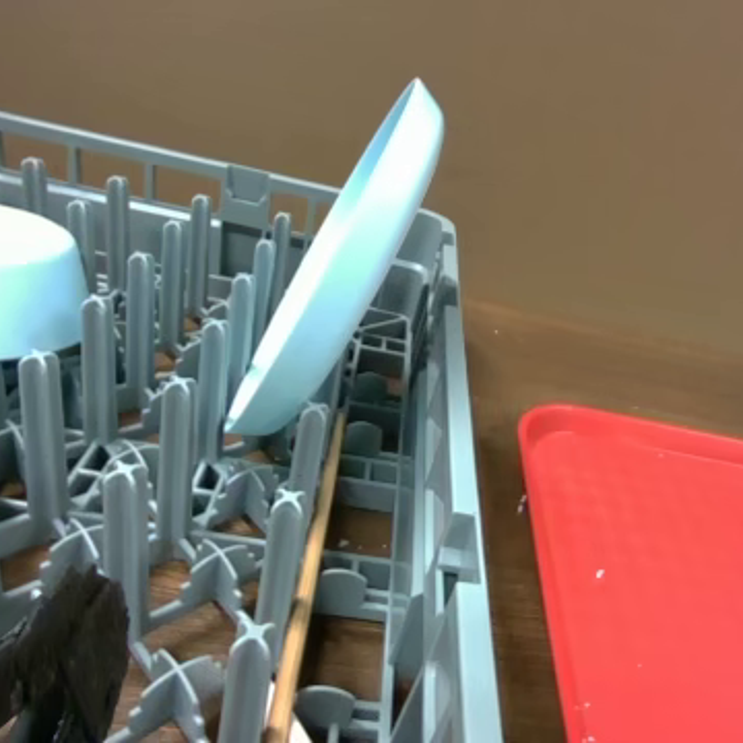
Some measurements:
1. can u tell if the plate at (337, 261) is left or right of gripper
left
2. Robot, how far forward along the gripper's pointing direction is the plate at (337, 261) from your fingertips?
15.6 cm
